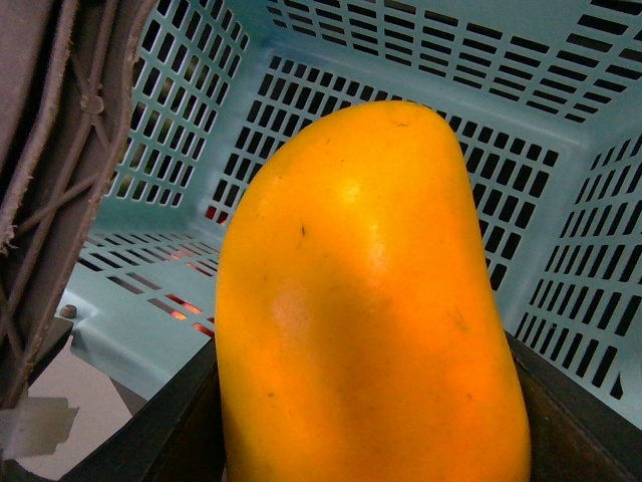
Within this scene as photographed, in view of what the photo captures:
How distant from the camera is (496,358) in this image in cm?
7.1

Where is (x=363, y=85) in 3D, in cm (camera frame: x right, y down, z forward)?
(3.9, -14.7, 36.6)

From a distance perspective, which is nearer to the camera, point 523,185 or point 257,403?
point 257,403

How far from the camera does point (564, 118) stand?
1.018 ft

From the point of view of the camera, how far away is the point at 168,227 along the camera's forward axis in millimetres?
364

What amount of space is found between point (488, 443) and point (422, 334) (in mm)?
22

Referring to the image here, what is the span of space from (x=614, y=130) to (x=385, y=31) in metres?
0.183

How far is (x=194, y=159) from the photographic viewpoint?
373 millimetres

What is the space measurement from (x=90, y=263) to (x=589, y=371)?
28.4 centimetres

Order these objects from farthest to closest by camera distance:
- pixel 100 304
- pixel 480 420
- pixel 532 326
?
pixel 532 326, pixel 100 304, pixel 480 420

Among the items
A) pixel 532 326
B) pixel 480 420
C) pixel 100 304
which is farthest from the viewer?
pixel 532 326

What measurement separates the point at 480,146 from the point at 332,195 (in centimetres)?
31.1

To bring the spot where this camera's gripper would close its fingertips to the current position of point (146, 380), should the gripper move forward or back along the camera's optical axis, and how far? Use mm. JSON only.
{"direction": "forward", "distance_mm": 66}

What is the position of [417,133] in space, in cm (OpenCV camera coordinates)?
(1.8, -2.1, 7.5)

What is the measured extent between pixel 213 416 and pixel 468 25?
0.952ft

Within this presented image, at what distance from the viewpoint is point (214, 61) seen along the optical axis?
353 mm

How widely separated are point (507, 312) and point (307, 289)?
11.96 inches

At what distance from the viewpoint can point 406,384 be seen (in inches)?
2.55

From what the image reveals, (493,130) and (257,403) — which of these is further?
(493,130)

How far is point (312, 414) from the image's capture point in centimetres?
6.6

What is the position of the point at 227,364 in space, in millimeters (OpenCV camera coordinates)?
(-18, 22, 76)

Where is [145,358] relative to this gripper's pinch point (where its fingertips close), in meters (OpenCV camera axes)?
(-0.082, 0.025, 0.067)

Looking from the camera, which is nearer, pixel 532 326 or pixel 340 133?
pixel 340 133

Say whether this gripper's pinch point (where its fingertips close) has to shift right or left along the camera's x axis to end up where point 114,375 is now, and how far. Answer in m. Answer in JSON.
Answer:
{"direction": "left", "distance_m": 0.097}

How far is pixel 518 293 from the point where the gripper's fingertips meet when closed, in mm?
272

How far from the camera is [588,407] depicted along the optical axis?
69 millimetres

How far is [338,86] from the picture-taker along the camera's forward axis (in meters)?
0.375
